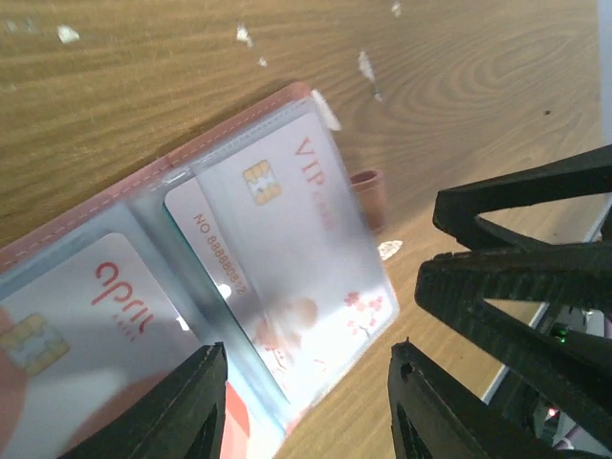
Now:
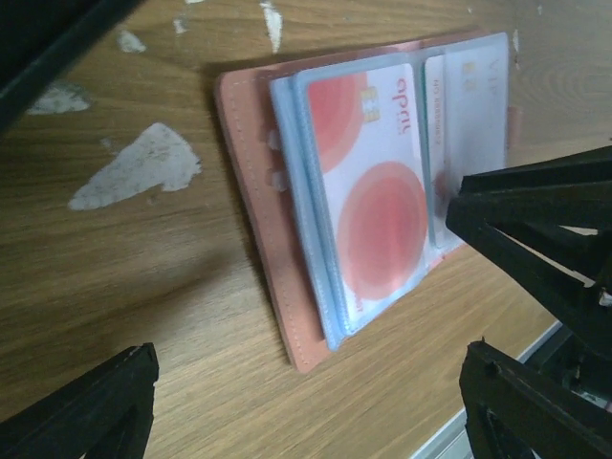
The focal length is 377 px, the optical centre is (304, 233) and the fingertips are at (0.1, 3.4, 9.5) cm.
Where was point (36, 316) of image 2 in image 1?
out of view
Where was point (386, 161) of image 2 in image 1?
[113, 394]
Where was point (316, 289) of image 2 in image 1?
out of view
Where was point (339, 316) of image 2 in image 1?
out of view
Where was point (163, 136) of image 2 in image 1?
out of view
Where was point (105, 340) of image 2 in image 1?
out of view
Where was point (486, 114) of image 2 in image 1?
[314, 214]
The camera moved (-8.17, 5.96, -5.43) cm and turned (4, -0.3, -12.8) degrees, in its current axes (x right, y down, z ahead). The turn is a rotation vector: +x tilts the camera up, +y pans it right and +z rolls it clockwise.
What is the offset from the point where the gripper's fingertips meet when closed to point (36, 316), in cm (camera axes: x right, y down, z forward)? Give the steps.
Match in image 1: out of view, so can't triangulate
Estimated depth ≈ 8.8 cm
Right of the camera = (x - centre x) × depth / focal length = (36 - 304) × 8.8 / 377 = -6.3 cm
Down from the camera = (y - centre y) × depth / focal length = (316 - 233) × 8.8 / 377 = 1.9 cm
From the fingertips = (right, down, depth) - fingertips = (-6.3, 1.9, 8.8) - (0.1, 3.4, 9.5) = (-6.4, -1.5, -0.7) cm
If I closed now, would that point be between the fingertips? no
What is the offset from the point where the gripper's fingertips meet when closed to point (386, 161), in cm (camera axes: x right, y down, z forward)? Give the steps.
Match in image 1: (113, 394)
Lens distortion: small
With the camera's turn undone = (113, 394) rotated by (-4, 0.3, 12.8) degrees = (75, 377)
Parallax in x = 75 - 386 = -311 px
Pixels from centre = 75 - 304 = -229 px
Depth = (focal length × move right - pixels from centre × move ahead) / parallax = (377 × (-8.17) - (-229) × (-5.43)) / (-311) = (-3080.09 - 1243.47) / (-311) = -4323.56 / (-311) = 13.9 cm
Right of the camera = (x - centre x) × depth / focal length = (386 - 304) × 13.9 / 377 = 3.0 cm
Down from the camera = (y - centre y) × depth / focal length = (161 - 233) × 13.9 / 377 = -2.7 cm
From the fingertips = (right, down, depth) - fingertips = (3.0, -2.7, 13.9) - (0.1, 3.4, 9.5) = (2.9, -6.1, 4.4) cm
If I closed now, would that point be between the fingertips? no
